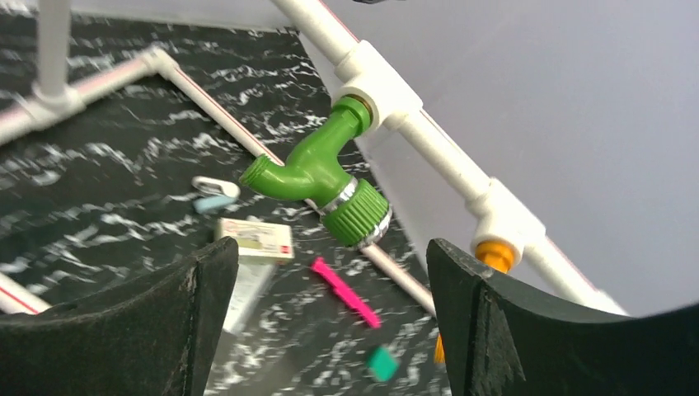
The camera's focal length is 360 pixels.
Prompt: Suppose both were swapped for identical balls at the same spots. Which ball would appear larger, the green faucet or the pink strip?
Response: The green faucet

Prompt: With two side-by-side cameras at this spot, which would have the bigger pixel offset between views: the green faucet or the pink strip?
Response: The green faucet

